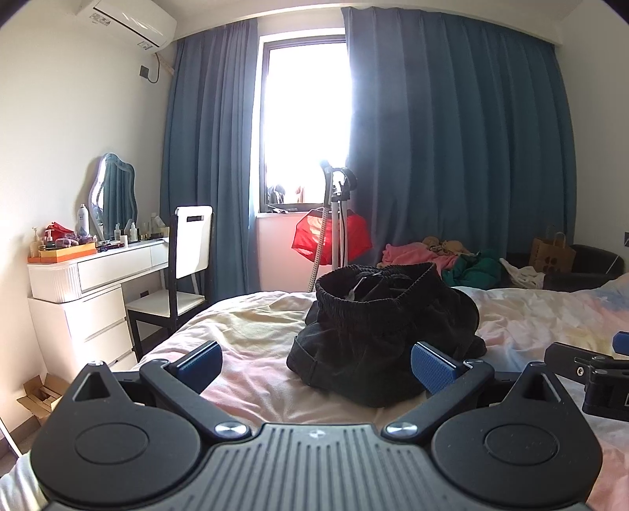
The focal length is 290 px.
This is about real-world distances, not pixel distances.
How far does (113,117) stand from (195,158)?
0.752 metres

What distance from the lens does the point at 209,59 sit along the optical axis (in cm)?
180.6

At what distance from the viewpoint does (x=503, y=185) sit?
168.0cm

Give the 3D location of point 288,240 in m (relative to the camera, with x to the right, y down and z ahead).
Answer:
(-0.198, -0.241, 2.083)

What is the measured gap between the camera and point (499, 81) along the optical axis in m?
1.494

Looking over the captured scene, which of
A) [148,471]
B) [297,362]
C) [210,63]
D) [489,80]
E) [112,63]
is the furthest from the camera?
[210,63]

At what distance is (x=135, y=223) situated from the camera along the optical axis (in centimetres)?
175.8

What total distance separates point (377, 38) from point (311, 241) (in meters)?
1.579

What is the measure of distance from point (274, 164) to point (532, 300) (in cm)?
192.9

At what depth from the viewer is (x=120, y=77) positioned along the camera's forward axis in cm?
133.9

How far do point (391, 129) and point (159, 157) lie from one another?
177.9cm

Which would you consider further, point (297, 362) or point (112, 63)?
point (112, 63)

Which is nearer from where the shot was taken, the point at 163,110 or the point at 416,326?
the point at 416,326

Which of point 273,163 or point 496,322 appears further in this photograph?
point 273,163

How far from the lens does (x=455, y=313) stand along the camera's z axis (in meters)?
0.511

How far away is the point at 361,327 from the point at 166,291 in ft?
5.840

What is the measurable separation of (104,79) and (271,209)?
1.597 metres

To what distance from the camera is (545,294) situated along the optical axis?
0.790m

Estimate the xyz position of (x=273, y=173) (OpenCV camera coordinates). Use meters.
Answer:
(-0.330, -0.765, 2.150)

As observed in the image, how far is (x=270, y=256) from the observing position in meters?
2.130

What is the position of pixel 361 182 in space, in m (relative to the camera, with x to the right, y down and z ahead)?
(0.292, -0.594, 1.839)

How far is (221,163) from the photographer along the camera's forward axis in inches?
77.17

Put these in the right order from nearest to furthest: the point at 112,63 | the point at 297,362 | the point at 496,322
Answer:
the point at 297,362 < the point at 496,322 < the point at 112,63
